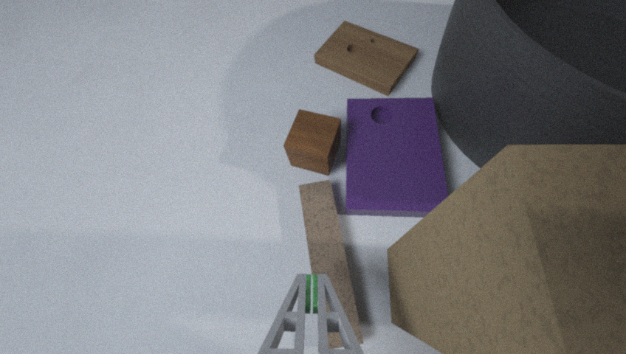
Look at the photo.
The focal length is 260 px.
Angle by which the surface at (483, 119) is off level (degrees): 86
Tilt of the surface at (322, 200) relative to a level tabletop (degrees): 0
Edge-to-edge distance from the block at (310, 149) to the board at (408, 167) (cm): 0.4
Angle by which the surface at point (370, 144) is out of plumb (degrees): 90
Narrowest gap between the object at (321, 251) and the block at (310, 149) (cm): 0.6
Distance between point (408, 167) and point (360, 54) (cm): 10.6
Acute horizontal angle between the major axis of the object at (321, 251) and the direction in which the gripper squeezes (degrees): 80
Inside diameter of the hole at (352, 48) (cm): 1.0
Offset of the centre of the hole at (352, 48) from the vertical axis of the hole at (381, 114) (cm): 7.2
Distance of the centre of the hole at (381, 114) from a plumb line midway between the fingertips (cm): 11.6
